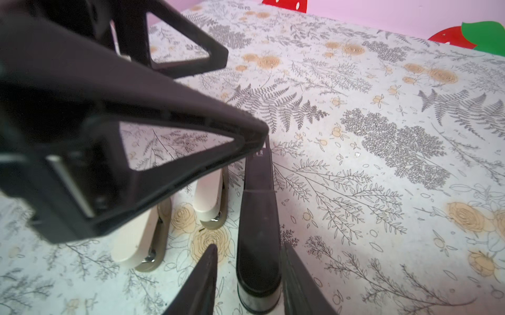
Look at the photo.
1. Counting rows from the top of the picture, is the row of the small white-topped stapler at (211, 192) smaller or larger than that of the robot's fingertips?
smaller
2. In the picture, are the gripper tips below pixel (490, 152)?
yes
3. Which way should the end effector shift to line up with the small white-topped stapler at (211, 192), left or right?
left
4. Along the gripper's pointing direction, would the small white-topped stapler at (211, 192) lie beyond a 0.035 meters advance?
yes
